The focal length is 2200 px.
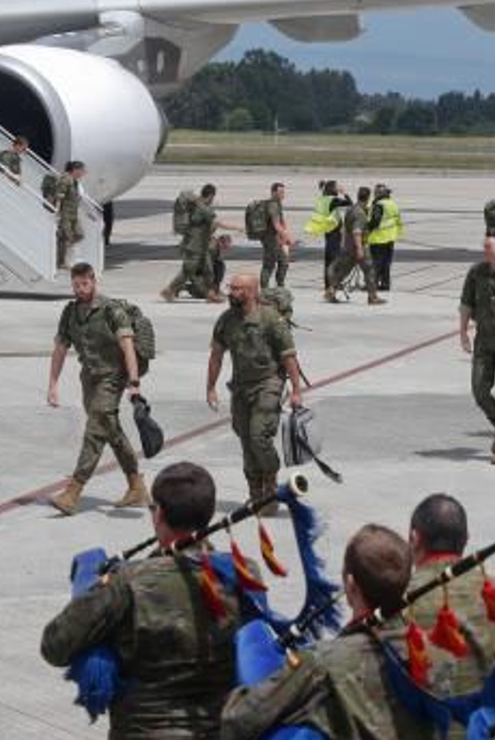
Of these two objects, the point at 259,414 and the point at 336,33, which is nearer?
the point at 259,414

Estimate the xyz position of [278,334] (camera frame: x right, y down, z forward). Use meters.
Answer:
(0.19, -0.21, 13.07)

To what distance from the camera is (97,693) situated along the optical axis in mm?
6229

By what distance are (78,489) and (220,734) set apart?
7804 mm

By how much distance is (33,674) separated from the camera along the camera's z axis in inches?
394

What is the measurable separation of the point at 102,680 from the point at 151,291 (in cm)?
2085

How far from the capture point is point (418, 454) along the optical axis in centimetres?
1613

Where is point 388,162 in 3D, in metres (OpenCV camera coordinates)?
(5.01, -7.38, 78.20)

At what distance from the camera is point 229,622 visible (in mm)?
6380

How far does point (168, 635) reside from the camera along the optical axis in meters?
6.30

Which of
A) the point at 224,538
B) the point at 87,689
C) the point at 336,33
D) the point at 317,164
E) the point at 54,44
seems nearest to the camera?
the point at 87,689

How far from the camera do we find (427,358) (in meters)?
21.8

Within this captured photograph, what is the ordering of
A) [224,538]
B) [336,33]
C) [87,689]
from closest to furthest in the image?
[87,689], [224,538], [336,33]

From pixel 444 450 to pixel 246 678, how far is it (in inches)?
429

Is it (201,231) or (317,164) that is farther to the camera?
(317,164)

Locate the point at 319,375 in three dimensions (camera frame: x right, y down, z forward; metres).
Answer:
(0.66, 0.05, 20.12)

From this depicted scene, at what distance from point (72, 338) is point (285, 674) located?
8.47m

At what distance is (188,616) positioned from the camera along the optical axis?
20.8 ft

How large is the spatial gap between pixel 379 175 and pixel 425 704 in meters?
61.7

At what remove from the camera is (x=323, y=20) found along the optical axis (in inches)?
1404

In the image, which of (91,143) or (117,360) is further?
(91,143)

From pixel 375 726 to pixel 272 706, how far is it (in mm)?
269

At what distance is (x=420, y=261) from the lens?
33506mm
